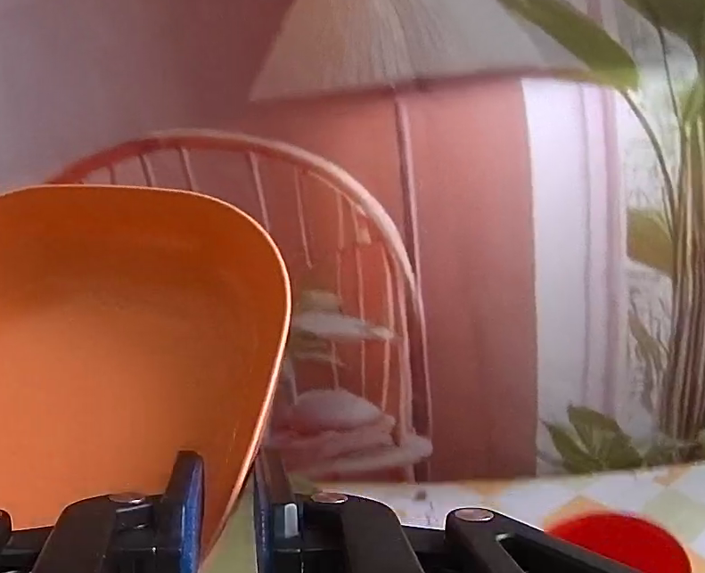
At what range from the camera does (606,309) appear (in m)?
0.63

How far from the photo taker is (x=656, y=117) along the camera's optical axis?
1.833 ft

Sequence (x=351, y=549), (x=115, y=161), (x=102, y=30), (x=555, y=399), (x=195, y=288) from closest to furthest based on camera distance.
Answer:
(x=351, y=549) < (x=195, y=288) < (x=102, y=30) < (x=115, y=161) < (x=555, y=399)

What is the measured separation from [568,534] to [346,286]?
304mm

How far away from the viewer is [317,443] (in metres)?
0.70

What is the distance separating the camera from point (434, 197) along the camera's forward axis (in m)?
0.58

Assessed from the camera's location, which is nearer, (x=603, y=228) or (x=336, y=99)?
(x=336, y=99)

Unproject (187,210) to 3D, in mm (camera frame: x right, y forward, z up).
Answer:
(-49, 194, 23)

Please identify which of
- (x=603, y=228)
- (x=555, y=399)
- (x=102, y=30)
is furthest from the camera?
(x=555, y=399)

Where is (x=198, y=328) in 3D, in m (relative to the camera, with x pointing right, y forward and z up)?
(-0.044, 0.186, -0.012)

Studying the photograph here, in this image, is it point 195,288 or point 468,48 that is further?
point 468,48

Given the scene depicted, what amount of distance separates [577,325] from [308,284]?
27.0 centimetres

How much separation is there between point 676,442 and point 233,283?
0.65 meters

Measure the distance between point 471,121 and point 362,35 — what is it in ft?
0.39

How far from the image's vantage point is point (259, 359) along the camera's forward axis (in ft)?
0.56

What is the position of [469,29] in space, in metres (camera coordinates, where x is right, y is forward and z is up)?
(0.103, 0.523, 0.212)

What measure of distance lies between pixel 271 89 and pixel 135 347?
1.296 ft

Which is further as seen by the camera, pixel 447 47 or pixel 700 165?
pixel 700 165

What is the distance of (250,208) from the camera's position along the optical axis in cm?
58.2

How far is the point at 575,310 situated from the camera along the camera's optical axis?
2.079 feet

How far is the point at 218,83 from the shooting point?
0.53 m

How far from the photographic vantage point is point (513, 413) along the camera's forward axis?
68.0 cm

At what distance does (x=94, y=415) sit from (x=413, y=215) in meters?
0.45
